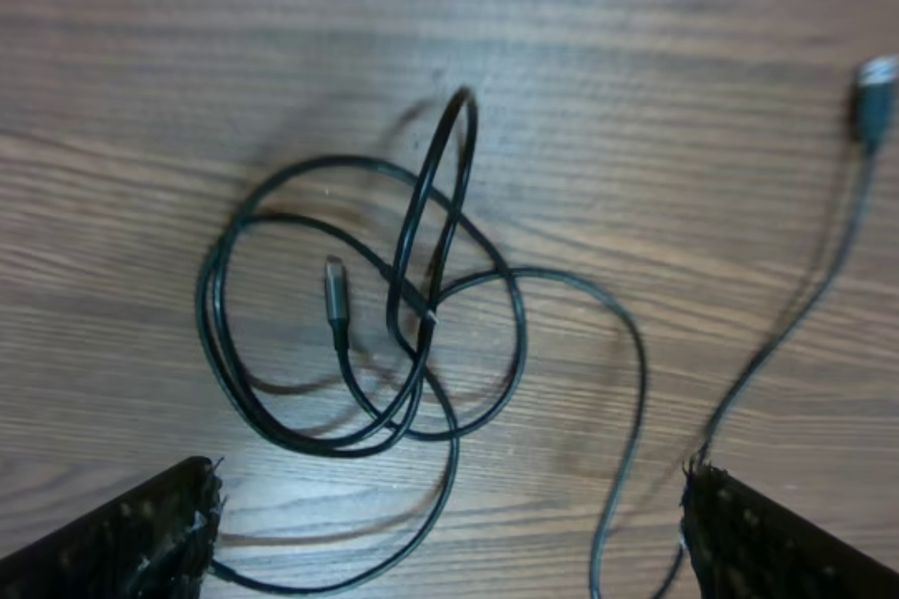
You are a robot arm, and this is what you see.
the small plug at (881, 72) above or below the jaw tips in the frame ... Above.
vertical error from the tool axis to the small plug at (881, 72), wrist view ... Up by 2 inches.
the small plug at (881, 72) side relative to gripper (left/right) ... Right.
